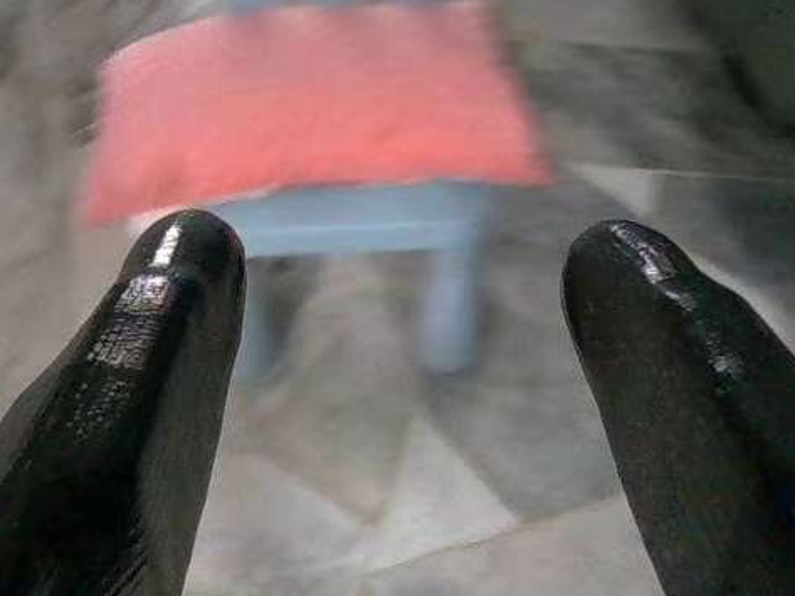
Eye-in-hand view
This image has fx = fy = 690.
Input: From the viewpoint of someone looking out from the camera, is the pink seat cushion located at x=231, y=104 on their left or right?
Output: Left.
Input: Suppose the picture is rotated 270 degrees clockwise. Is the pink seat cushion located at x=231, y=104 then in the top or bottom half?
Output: Bottom.
